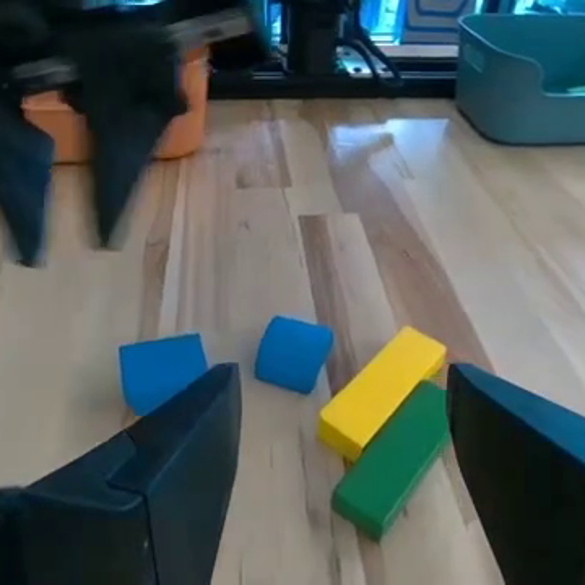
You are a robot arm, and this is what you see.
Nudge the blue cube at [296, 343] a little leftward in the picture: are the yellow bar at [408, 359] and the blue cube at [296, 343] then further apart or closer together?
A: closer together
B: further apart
B
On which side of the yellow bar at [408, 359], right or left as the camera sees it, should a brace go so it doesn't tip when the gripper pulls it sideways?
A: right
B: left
B
